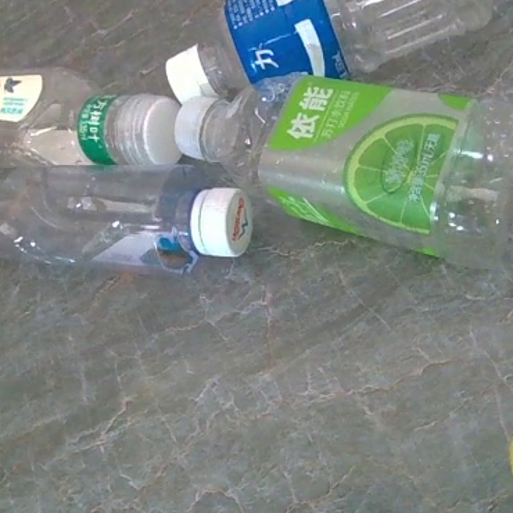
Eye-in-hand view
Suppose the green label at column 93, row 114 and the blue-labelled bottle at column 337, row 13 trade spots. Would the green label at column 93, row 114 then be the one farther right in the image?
Yes
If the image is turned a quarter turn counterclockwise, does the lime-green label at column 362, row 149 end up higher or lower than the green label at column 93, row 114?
Higher
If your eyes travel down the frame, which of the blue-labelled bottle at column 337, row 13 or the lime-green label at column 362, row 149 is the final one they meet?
The lime-green label
